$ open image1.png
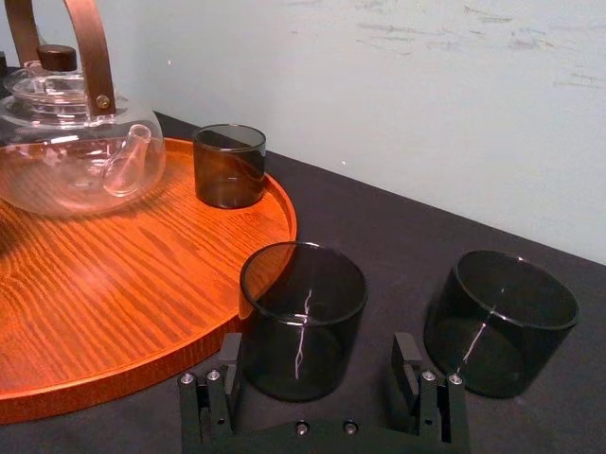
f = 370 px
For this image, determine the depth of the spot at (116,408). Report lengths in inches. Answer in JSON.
{"value_in": 7.1}
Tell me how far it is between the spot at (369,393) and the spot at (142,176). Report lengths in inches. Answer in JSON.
{"value_in": 9.6}
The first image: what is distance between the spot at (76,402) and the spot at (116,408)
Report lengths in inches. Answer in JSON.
{"value_in": 0.7}
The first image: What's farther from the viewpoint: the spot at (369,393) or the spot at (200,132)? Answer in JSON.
{"value": "spot at (200,132)"}
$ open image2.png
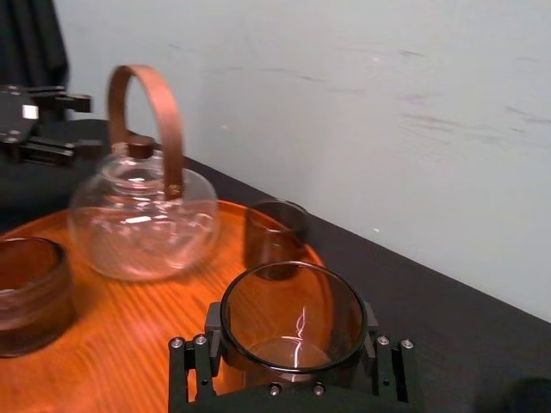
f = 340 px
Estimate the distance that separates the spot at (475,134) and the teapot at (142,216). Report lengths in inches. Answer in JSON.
{"value_in": 12.9}
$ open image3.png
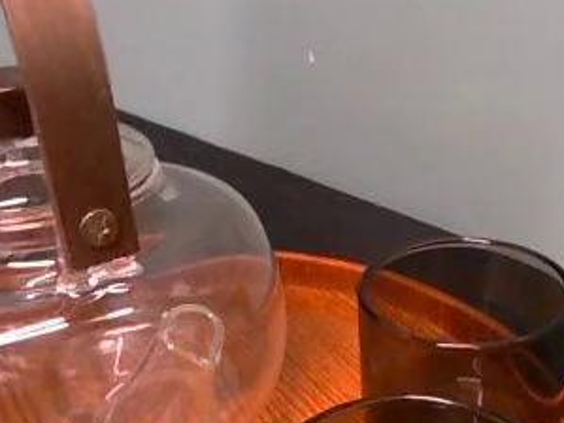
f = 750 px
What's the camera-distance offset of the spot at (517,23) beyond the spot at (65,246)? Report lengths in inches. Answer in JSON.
{"value_in": 5.9}
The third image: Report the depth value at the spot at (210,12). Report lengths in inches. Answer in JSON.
{"value_in": 21.4}
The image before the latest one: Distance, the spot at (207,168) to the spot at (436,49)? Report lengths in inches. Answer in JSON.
{"value_in": 15.7}
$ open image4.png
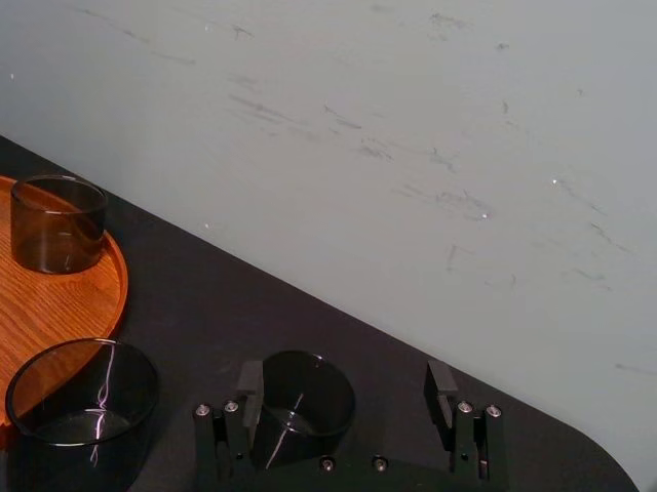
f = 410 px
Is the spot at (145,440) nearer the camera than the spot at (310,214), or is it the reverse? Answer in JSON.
{"value": "spot at (145,440)"}
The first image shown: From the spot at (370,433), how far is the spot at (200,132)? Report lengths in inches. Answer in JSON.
{"value_in": 11.8}
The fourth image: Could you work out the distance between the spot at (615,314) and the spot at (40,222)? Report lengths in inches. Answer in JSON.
{"value_in": 19.3}
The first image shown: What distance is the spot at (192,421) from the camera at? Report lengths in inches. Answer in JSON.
{"value_in": 5.4}
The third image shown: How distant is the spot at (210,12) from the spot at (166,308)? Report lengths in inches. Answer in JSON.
{"value_in": 14.5}
